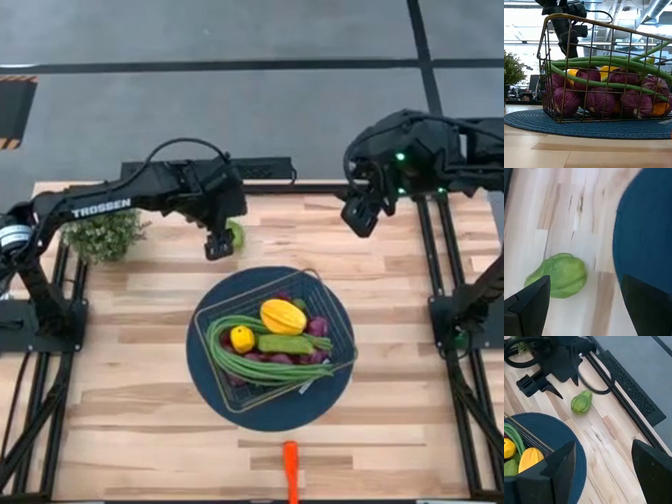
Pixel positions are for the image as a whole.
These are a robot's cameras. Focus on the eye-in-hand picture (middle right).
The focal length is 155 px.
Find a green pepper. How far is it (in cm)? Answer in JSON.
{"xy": [558, 274], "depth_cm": 21.7}
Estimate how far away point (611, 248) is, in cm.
26.5
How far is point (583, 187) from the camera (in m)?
0.282
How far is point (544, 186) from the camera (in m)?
0.292
